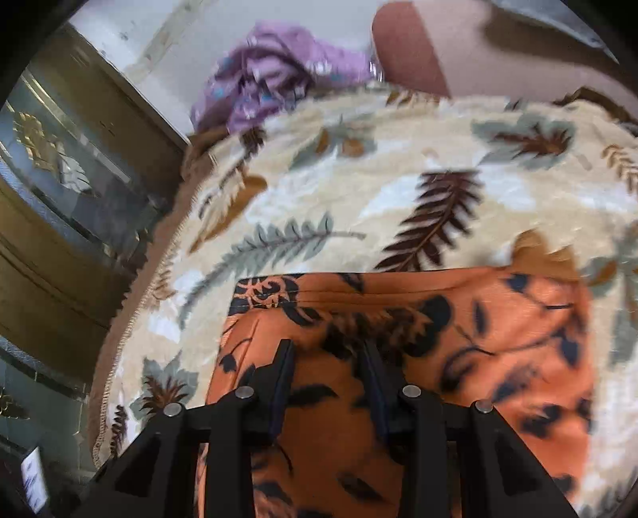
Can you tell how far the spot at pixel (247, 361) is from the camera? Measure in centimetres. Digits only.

11.6

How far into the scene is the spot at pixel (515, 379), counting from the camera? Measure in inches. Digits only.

3.1

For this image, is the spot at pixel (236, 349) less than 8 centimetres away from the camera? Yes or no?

No.

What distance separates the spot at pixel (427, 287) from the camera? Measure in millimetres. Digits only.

123

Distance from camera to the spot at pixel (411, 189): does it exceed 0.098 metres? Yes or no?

Yes.

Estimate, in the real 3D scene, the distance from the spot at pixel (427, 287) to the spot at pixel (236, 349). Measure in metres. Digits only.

0.108

